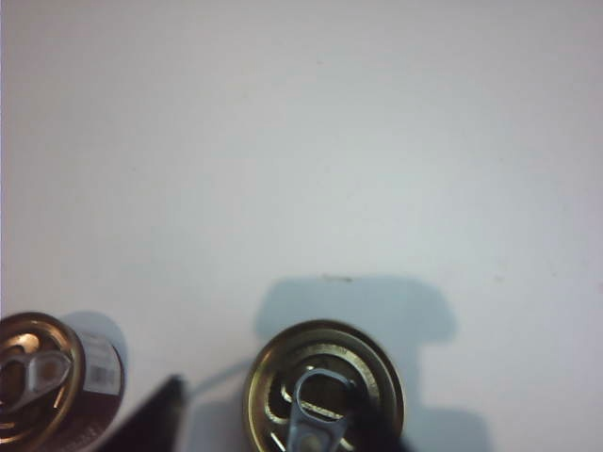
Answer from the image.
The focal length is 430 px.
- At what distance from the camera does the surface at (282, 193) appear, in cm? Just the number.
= 22.8
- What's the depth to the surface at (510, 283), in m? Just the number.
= 0.187
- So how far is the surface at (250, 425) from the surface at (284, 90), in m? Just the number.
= 0.188
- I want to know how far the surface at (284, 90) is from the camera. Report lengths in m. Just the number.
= 0.259
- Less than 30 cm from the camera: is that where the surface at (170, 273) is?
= yes
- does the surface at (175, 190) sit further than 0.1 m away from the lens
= yes
